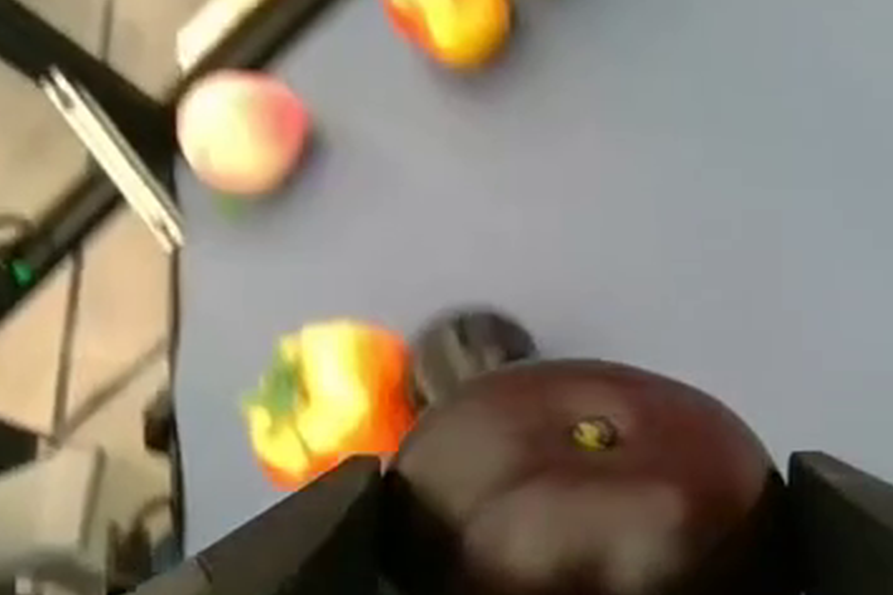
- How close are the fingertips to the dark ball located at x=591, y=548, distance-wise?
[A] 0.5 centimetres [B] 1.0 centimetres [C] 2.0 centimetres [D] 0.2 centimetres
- C
